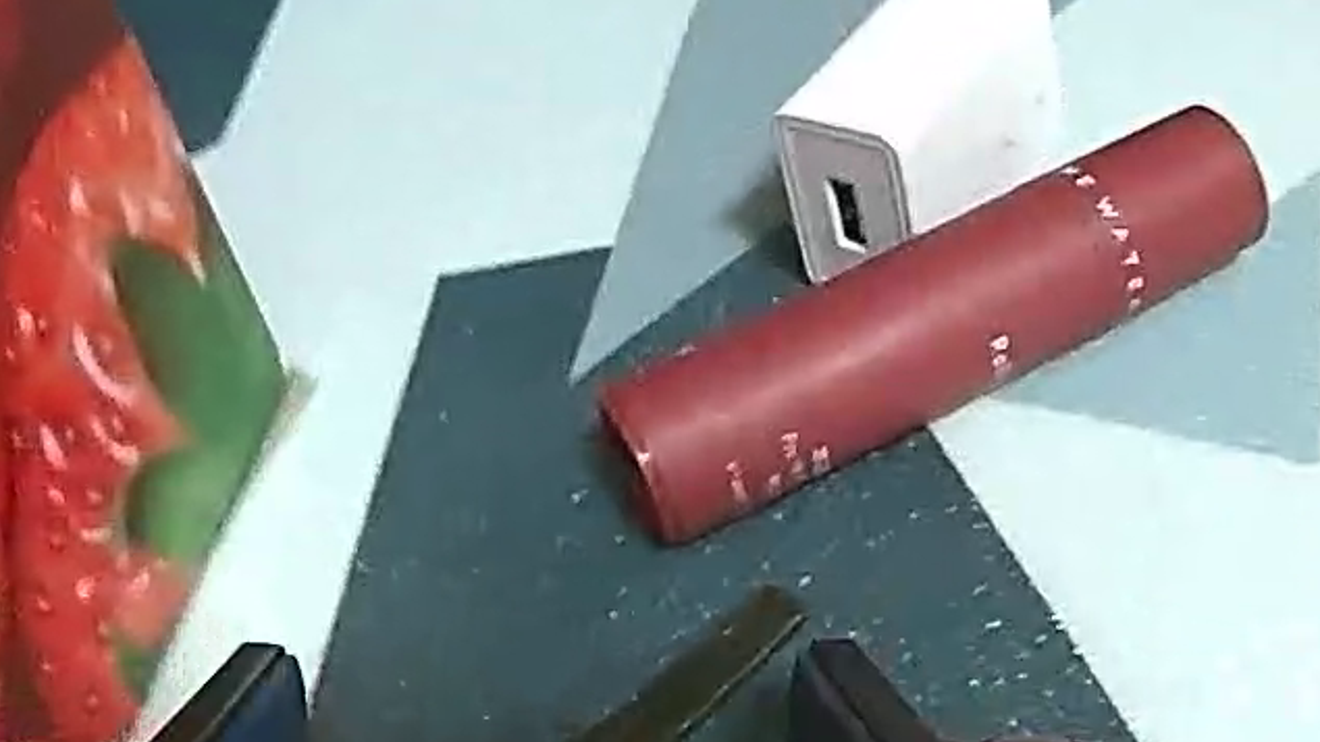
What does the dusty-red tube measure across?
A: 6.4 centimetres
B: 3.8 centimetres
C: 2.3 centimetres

C

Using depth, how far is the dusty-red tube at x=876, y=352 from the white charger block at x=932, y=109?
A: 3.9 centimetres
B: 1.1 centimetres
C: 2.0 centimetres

A

